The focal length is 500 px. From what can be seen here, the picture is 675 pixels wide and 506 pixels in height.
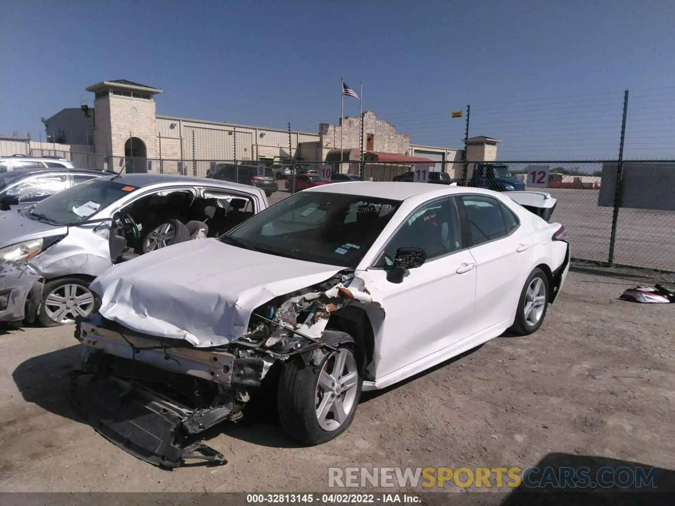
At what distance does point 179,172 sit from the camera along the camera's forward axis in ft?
107

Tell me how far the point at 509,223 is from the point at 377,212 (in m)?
1.71

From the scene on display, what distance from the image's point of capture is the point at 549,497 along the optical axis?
9.48ft

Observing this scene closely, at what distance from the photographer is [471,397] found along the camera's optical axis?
4.08 m

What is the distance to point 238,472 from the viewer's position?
2.97 metres

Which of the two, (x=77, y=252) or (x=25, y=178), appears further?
(x=25, y=178)

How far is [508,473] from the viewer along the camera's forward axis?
3102 millimetres

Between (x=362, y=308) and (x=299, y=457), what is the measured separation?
1045mm

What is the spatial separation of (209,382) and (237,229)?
6.08ft

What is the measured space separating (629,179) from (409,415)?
714 centimetres

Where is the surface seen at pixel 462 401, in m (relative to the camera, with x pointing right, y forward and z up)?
(1.00, 4.00, -1.19)

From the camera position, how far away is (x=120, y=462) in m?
3.02

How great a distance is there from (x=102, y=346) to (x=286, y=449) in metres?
1.38

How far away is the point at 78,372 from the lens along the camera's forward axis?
142 inches

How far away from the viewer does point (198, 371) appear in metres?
2.91

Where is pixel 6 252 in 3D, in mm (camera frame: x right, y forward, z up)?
(-3218, 4859, 5)

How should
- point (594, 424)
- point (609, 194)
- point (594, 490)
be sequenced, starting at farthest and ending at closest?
point (609, 194), point (594, 424), point (594, 490)

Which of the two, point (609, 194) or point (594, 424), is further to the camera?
point (609, 194)

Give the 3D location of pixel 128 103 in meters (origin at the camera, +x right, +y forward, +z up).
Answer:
(-16.92, 40.41, 12.08)

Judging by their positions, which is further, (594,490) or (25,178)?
(25,178)

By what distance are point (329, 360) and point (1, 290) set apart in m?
3.43

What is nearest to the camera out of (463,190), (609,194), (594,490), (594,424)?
(594,490)

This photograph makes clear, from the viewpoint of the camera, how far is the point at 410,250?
3.59 meters
